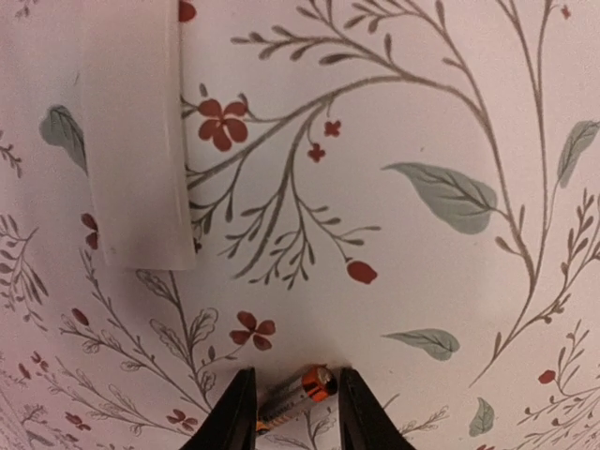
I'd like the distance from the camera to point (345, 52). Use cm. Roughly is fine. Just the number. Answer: 6
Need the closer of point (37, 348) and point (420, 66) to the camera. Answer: point (420, 66)
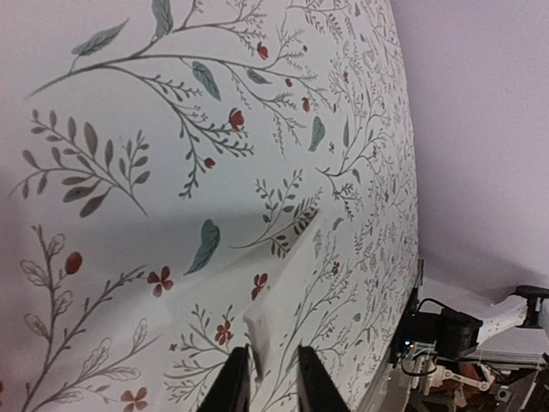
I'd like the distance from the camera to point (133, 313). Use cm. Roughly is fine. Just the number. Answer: 11
